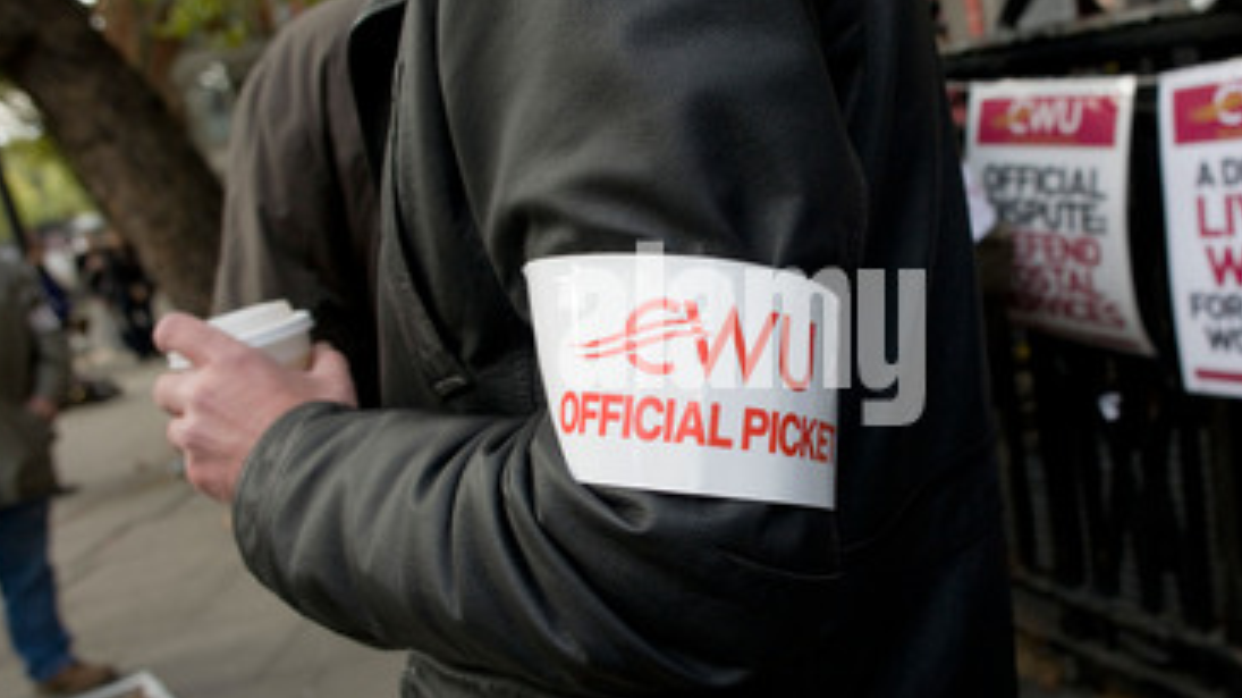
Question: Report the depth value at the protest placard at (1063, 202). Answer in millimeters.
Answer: 2781 millimeters.

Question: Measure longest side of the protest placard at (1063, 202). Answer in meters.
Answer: 0.523 meters.

